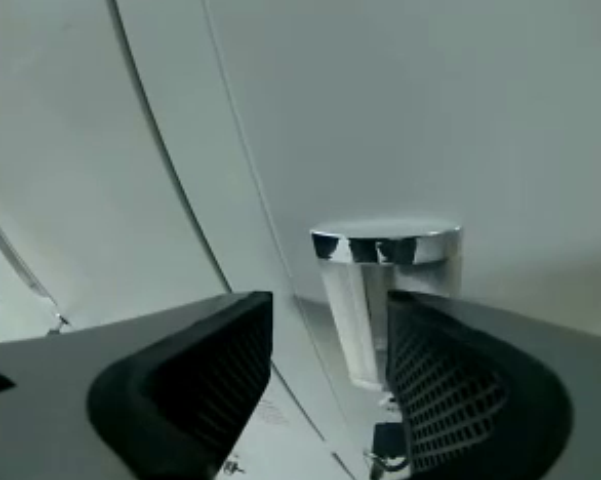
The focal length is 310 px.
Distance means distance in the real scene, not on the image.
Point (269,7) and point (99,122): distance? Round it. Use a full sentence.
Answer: The segment joining point (269,7) and point (99,122) has a length of 7cm.
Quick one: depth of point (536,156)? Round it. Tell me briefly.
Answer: The estimated depth of point (536,156) from the camera is 6cm.
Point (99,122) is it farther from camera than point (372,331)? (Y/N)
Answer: N.
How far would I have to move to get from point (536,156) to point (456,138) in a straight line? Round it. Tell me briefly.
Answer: From point (536,156) to point (456,138) it is 2cm.
